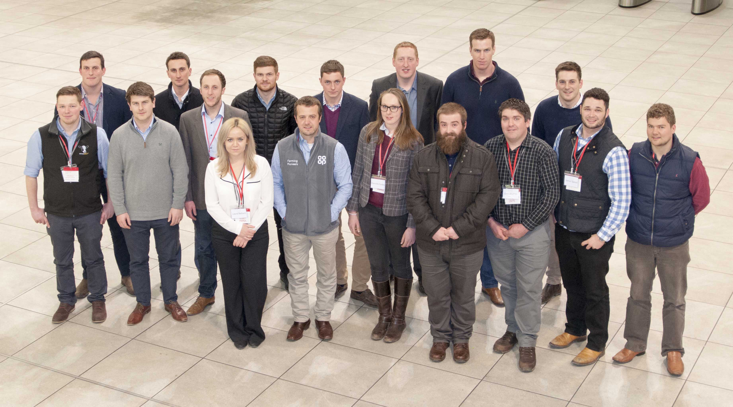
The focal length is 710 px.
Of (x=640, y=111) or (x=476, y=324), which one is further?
(x=640, y=111)

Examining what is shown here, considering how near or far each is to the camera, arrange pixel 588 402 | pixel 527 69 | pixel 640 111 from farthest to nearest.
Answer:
pixel 527 69 > pixel 640 111 > pixel 588 402

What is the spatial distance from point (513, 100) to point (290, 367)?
6.97 feet

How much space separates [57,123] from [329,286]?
81.6 inches

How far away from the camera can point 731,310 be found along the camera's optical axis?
4918 millimetres

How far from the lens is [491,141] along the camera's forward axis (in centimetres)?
433

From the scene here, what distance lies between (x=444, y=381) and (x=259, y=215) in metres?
1.51

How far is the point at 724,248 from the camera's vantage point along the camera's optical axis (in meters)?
5.79

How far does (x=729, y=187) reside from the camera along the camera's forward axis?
6844 mm

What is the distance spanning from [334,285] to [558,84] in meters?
2.01

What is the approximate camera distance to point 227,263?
4.50m

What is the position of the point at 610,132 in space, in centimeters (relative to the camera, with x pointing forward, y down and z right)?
(412, -41, 141)

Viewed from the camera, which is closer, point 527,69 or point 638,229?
point 638,229

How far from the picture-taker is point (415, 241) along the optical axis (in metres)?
4.67

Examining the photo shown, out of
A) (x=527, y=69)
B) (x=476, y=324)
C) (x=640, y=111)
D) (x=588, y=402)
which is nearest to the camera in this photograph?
(x=588, y=402)

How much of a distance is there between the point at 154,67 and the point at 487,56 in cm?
744

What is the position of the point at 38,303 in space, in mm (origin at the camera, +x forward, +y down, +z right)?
(5164, 728, -2387)

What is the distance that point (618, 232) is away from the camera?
5.96m

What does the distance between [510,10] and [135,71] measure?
24.8ft

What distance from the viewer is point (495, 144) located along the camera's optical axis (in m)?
4.28

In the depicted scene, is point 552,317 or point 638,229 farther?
point 552,317

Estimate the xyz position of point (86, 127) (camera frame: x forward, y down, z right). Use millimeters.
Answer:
(4645, -496, -1834)

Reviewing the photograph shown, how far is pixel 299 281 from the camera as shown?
4.74 metres
